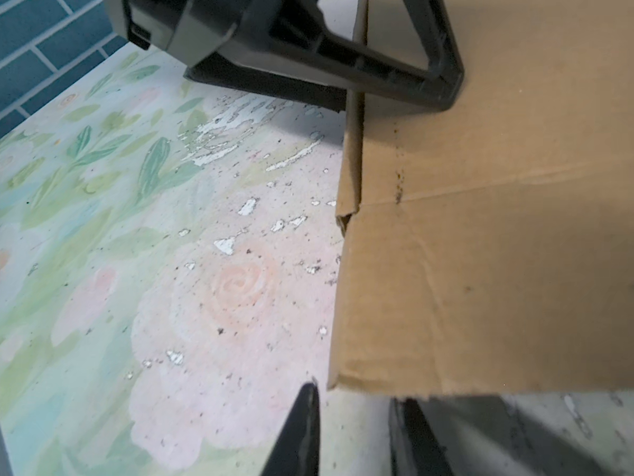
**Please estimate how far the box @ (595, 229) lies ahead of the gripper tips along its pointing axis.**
0.007 metres.

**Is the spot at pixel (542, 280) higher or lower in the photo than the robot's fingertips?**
Higher.

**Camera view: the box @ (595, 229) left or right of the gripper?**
Right.

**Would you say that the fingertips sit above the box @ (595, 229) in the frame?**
No.

